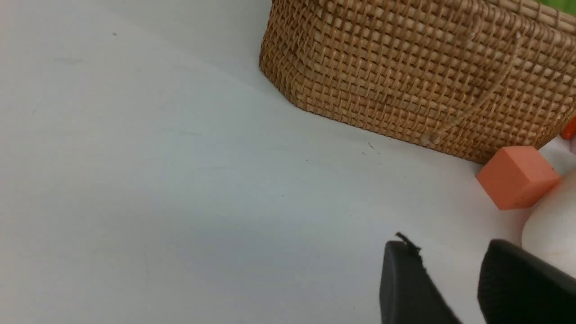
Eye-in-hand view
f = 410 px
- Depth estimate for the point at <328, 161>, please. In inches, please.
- 11.4 inches
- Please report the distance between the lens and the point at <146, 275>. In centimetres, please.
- 19.1 centimetres
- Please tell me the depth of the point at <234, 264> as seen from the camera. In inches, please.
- 8.3 inches
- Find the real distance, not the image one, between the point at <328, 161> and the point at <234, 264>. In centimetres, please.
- 11.1 centimetres
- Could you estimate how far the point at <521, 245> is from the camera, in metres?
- 0.293 metres
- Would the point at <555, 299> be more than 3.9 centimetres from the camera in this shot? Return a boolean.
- True
